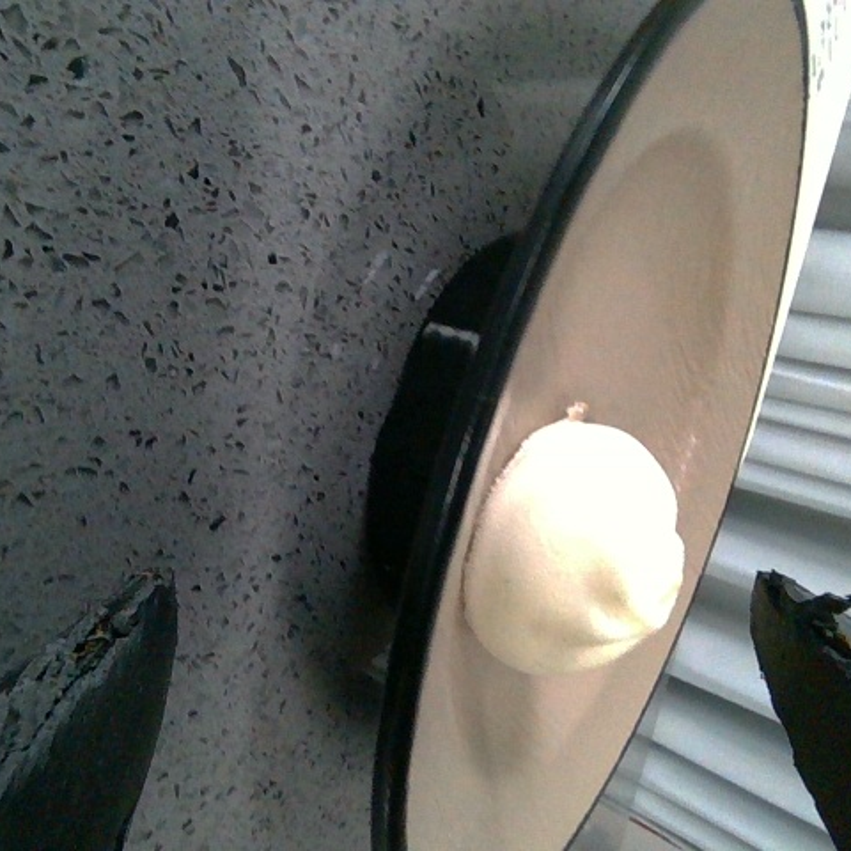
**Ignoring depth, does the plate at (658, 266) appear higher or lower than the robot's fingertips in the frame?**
higher

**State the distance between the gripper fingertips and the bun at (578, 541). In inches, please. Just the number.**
1.8

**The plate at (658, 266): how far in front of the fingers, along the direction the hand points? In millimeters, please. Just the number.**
123

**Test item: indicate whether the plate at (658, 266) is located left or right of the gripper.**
right

